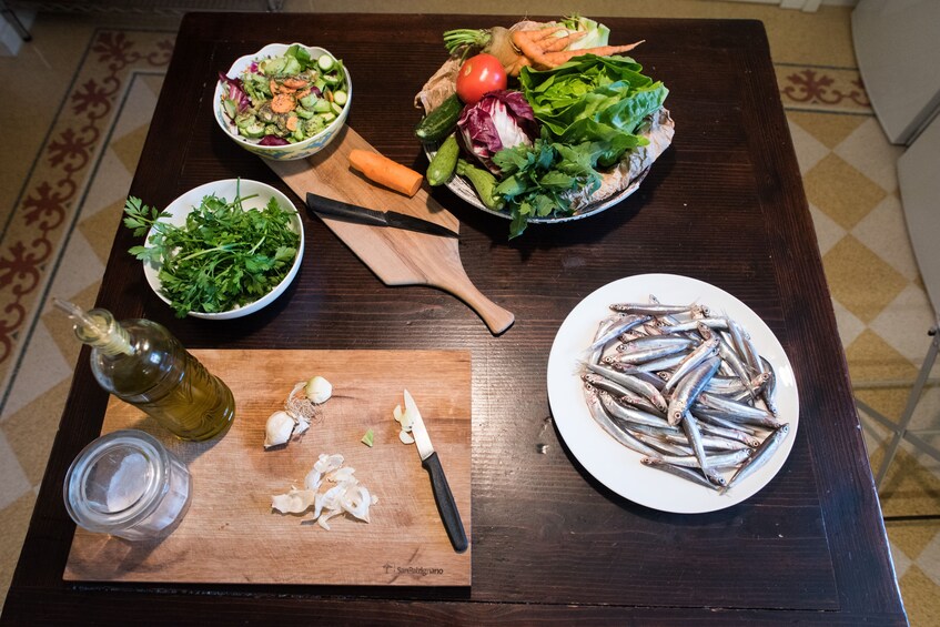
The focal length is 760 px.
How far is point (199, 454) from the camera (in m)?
0.892
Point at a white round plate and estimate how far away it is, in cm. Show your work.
Location: (624, 458)
Opposite edges: (577, 305), (746, 498)
Size in pixels = sqrt((746 - 577)^2 + (498 - 305)^2) = 257 px
True size: about 30.5 cm
Depth = focal length * true size / size in pixels = 760 * 30.5 / 257 = 90.2 cm
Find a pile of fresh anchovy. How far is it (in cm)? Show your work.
Location: (684, 392)
Opposite edges: (599, 327), (770, 456)
Size in pixels = sqrt((770 - 599)^2 + (456 - 327)^2) = 214 px
True size: about 25.4 cm
Depth = focal length * true size / size in pixels = 760 * 25.4 / 214 = 90.2 cm
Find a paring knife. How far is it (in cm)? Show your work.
Location: (436, 478)
Opposite edges: (405, 390), (463, 550)
Size in pixels = sqrt((463 - 405)^2 + (550 - 390)^2) = 170 px
True size: about 19.4 cm
Depth = focal length * true size / size in pixels = 760 * 19.4 / 170 = 86.7 cm
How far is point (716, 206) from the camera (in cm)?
105.9
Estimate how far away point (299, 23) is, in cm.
119.4
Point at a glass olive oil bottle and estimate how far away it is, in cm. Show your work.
Location: (154, 373)
Opposite edges: (54, 300), (228, 426)
Size in pixels = sqrt((228 - 54)^2 + (426 - 300)^2) = 215 px
True size: about 22.0 cm
Depth = focal length * true size / size in pixels = 760 * 22.0 / 215 = 77.8 cm
